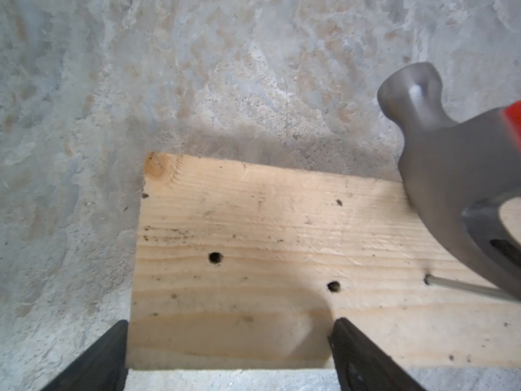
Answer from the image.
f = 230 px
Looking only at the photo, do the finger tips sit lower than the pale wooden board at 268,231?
Yes.

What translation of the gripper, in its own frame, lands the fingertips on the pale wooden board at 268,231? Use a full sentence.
It's 15 mm right, 33 mm up and 16 mm forward in the gripper's frame.

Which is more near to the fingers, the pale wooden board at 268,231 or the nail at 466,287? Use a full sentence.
Looking at the pale wooden board at 268,231 and the nail at 466,287, the one closer to the robot's fingers is the pale wooden board.

